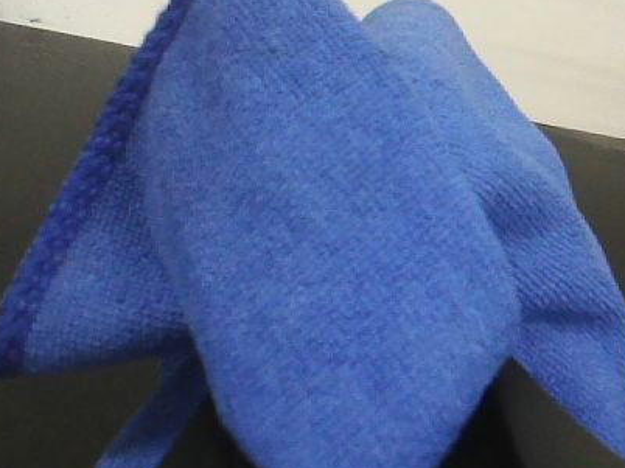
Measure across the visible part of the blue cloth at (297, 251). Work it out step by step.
Actual size ≈ 9.1 cm
Edges: (33, 371), (544, 140)
Size in the image = √((544 − 33)² + (371 − 140)²) = 561 px
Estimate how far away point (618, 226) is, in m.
0.69
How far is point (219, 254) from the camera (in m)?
0.10
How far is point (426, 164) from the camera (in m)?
0.10
